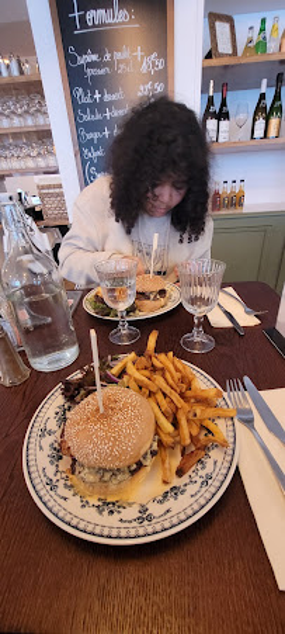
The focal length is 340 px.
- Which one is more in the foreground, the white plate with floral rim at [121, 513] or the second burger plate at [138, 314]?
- It looks like the white plate with floral rim is nearer.
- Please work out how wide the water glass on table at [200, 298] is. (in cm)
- About 6.8 centimetres, judging by the image.
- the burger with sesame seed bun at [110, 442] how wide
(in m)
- Probably around 0.117 metres.
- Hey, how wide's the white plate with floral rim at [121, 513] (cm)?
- 22.4 centimetres or so.
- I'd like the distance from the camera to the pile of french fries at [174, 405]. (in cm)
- Depth: 48.5 centimetres.
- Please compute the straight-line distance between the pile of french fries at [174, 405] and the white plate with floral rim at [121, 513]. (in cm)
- Looks like 15.7 centimetres.
